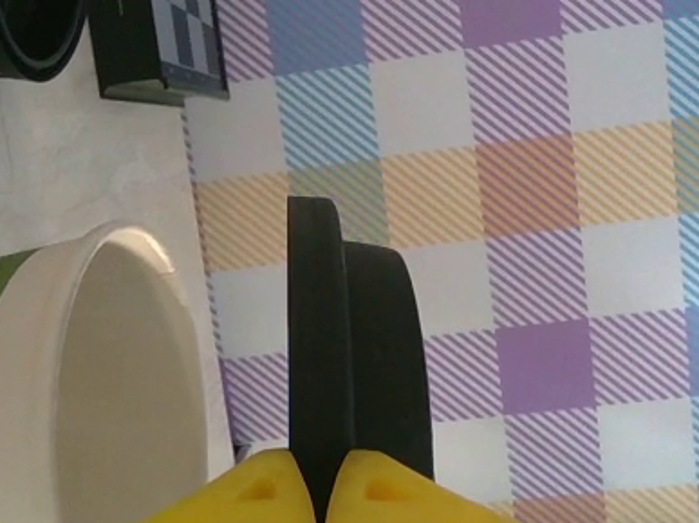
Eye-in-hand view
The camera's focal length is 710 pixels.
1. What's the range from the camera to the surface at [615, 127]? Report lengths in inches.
About 25.6 in.
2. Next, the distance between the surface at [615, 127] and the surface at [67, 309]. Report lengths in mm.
Roughly 621 mm.
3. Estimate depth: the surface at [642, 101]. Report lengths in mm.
645 mm.
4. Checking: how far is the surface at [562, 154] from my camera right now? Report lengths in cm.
Close to 65.7 cm.
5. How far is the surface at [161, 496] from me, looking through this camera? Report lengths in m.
Approximately 0.180 m.
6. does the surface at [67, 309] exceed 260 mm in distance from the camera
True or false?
false
